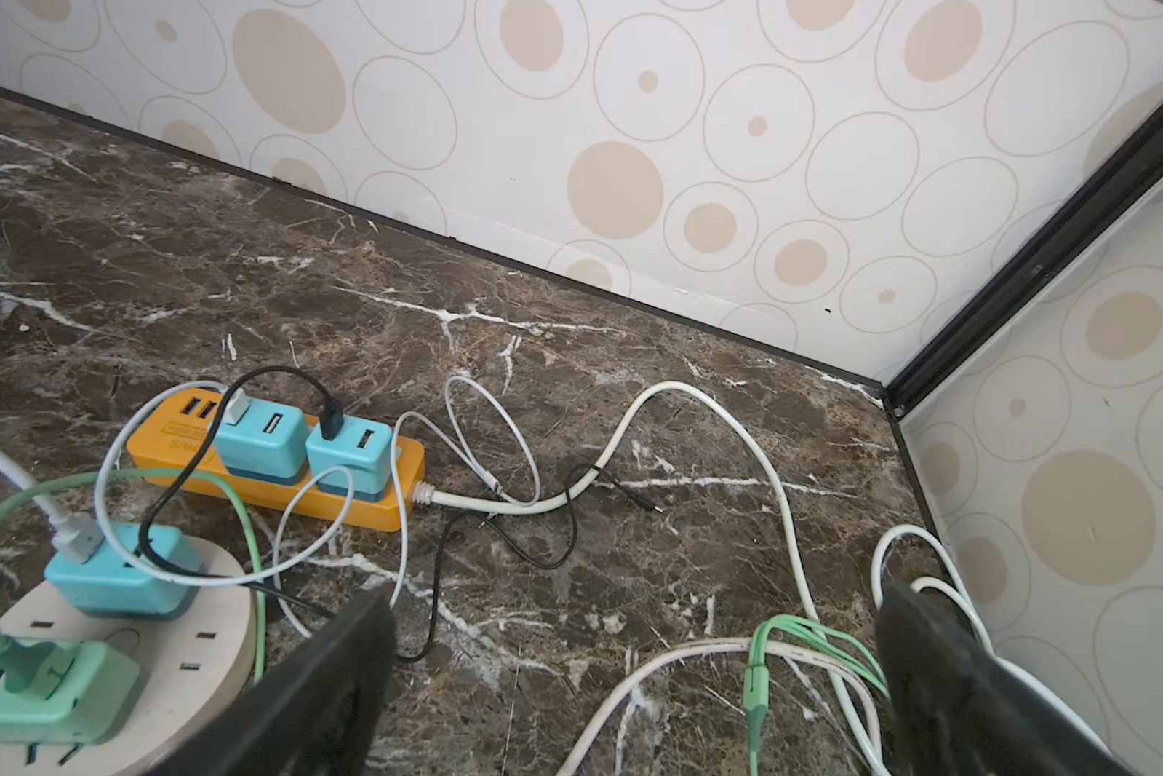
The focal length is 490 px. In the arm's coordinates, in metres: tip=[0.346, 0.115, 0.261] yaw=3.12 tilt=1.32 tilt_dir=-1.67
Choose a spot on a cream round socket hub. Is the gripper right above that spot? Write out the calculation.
Cream round socket hub: pixel (188, 659)
Spot straight below the gripper: below the image
Error right in the image ≈ -0.156 m
Error up in the image ≈ 0.043 m
Image right, in the arm's axes = (cos(yaw), sin(yaw)) = (cos(3.12), sin(3.12)) = (-1.000, 0.022)
Image up, in the arm's axes = (-sin(yaw), cos(yaw)) = (-0.022, -1.000)
Move = error right * image right + error up * image up = -0.156 * (-1.000, 0.022) + 0.043 * (-0.022, -1.000) = (0.155, -0.046) m
Goal = tip + move = (0.346, 0.115) + (0.155, -0.046) = (0.501, 0.069) m
Length of the move = sqrt(0.155^2 + (-0.046)^2) = 0.162 m
Lined up (within 0.02 m)? 0.162 >= 0.02, so no
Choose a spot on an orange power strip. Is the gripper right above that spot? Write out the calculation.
Orange power strip: pixel (361, 511)
Spot straight below the gripper: below the image
Error right in the image ≈ -0.111 m
Error up in the image ≈ 0.125 m
Image right, in the arm's axes = (cos(yaw), sin(yaw)) = (cos(3.12), sin(3.12)) = (-1.000, 0.022)
Image up, in the arm's axes = (-sin(yaw), cos(yaw)) = (-0.022, -1.000)
Move = error right * image right + error up * image up = -0.111 * (-1.000, 0.022) + 0.125 * (-0.022, -1.000) = (0.108, -0.127) m
Goal = tip + move = (0.346, 0.115) + (0.108, -0.127) = (0.454, -0.012) m
Length of the move = sqrt(0.108^2 + (-0.127)^2) = 0.167 m
Lined up (within 0.02 m)? 0.167 >= 0.02, so no
